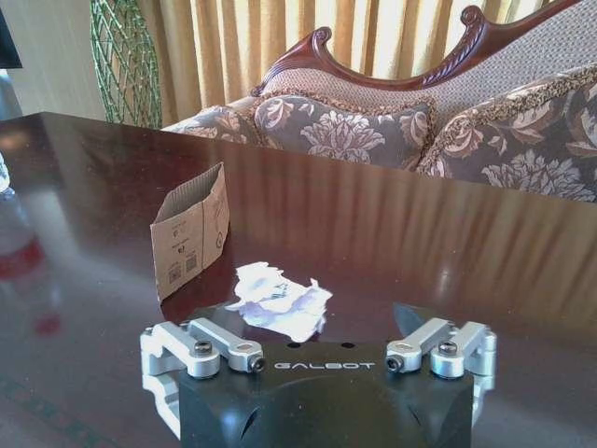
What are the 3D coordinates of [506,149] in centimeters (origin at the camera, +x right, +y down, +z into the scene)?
(65.6, -23.8, 112.7)

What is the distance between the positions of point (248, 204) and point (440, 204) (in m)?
0.188

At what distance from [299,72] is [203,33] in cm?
106.3

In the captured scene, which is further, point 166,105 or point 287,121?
point 166,105

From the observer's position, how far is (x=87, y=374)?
0.648 ft

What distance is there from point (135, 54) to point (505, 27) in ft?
5.414

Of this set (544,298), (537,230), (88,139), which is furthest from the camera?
(88,139)

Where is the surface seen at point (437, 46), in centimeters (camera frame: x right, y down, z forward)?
(70.7, -89.6, 180.3)

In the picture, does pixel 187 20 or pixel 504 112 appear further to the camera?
pixel 187 20

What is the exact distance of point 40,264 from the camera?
0.921ft

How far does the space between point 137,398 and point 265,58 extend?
2.326 meters

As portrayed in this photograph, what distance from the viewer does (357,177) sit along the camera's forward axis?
41.2 cm

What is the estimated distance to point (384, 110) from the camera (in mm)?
1349

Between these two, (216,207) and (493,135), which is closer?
(216,207)

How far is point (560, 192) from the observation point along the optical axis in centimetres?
108.5

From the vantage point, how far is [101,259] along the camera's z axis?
28.5cm

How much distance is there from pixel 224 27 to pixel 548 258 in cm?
232.5

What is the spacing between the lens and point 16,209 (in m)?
0.353

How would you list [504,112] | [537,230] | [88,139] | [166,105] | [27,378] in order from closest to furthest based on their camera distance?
[27,378] < [537,230] < [88,139] < [504,112] < [166,105]

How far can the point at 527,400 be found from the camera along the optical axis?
18.5cm

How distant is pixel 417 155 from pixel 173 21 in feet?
6.122

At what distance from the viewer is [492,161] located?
1.145 metres

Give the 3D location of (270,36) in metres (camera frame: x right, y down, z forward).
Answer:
(-0.146, -1.117, 2.142)
